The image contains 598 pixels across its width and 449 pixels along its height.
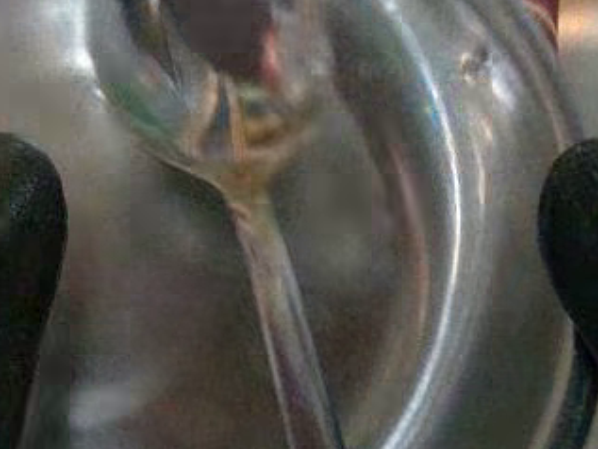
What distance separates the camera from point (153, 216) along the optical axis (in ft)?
0.424

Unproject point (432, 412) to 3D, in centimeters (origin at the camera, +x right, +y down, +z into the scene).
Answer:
(1.8, 2.5, 10.5)

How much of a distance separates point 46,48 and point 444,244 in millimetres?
82

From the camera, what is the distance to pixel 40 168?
0.295 ft

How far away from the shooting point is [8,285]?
0.077 m

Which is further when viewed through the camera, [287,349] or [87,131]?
[87,131]

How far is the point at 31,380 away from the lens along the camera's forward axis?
0.280ft

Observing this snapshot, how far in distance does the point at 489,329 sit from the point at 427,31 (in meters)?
0.055

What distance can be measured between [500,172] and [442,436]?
0.148ft

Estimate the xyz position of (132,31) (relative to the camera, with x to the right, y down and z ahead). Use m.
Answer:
(-0.026, -0.030, 0.112)

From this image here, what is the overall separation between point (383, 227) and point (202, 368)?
0.037 metres

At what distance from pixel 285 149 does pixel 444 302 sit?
0.034m

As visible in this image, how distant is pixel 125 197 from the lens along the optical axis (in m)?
0.130

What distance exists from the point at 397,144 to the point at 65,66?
0.063 m

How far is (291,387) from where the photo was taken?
9.3cm

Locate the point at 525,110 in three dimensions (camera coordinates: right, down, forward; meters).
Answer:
(0.037, -0.019, 0.125)

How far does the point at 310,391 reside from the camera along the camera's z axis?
0.092 m

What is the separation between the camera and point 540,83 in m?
0.125

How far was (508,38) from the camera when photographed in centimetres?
12.7
